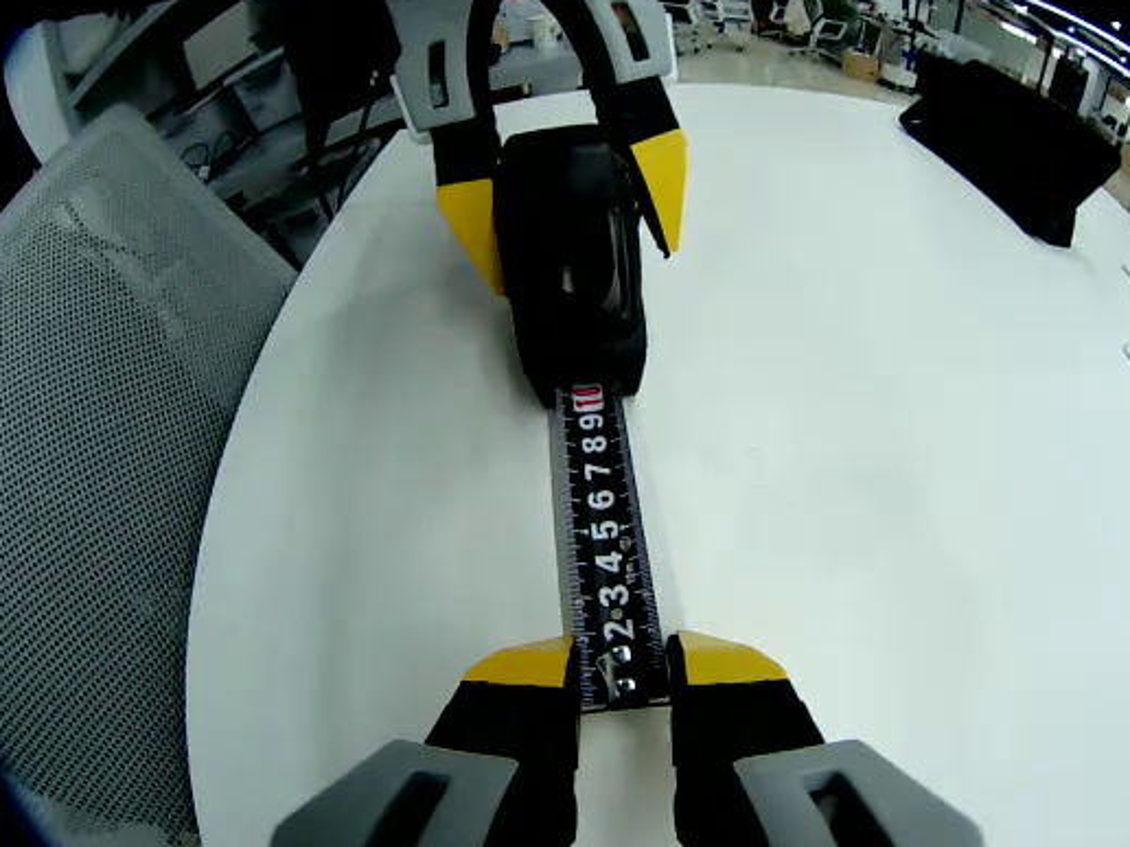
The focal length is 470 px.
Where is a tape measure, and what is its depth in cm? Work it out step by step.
Location: (605, 567)
Endpoints: (561, 554), (645, 540)
Span in pixels = √((645 - 561)² + (554 - 540)²) = 85 px
True span ≈ 2.5 cm
Distance = focal length · true span / span in pixels = 470 · 2.5 / 85 = 13.8 cm
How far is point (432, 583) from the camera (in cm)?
13.7
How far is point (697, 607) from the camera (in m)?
0.129
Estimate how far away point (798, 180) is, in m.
0.271
